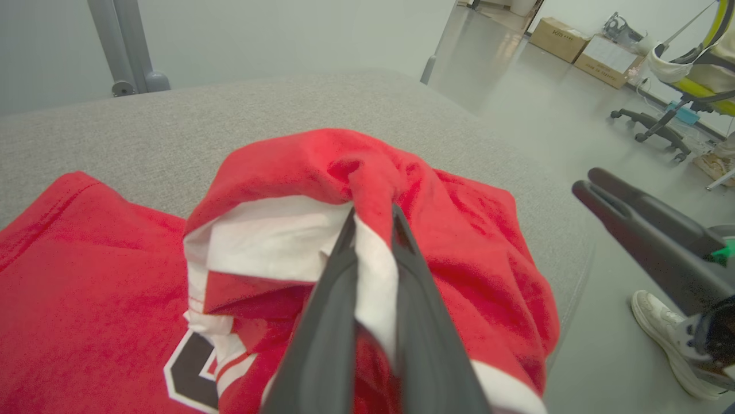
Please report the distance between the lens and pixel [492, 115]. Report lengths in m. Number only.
1.593
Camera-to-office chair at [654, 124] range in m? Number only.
1.913
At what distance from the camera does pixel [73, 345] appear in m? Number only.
0.131
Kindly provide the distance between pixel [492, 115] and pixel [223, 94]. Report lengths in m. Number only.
1.575
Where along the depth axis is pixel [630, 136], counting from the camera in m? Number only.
1.907
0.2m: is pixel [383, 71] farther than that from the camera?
yes
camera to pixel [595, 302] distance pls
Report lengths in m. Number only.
0.762
